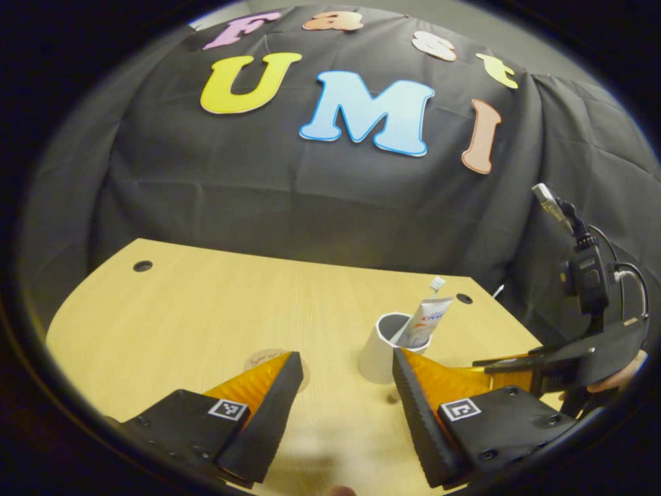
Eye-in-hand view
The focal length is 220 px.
**Question:** At what distance from the camera does point column 296, row 328 appear?
(A) 0.381 m
(B) 0.197 m
**Answer:** (A) 0.381 m

**Question:** I want to know how far point column 370, row 179 is from the cup at column 383, row 348.
(A) 0.594 m
(B) 0.293 m
**Answer:** (A) 0.594 m

**Question:** Of the two, the cup at column 383, row 348 and point column 313, row 89, which is closest to the camera?
(A) point column 313, row 89
(B) the cup at column 383, row 348
**Answer:** (B) the cup at column 383, row 348

**Question:** Is point column 370, row 179 farther from the camera than point column 434, row 254, or is it the other way around?
(A) point column 434, row 254
(B) point column 370, row 179
**Answer:** (A) point column 434, row 254

**Question:** Any idea how far point column 296, row 328 is from point column 266, row 345?
(A) 0.146 m
(B) 0.073 m
**Answer:** (B) 0.073 m

**Question:** Given point column 466, row 312 and point column 266, row 345, return the one farther from the camera.
(A) point column 466, row 312
(B) point column 266, row 345
**Answer:** (A) point column 466, row 312

**Question:** Is it more than 0.5 m from the camera to point column 495, row 218?
(A) No
(B) Yes
**Answer:** (B) Yes

**Question:** I want to know how far point column 434, row 254 is from point column 466, row 312.
(A) 0.172 m
(B) 0.349 m
(C) 0.245 m
**Answer:** (B) 0.349 m

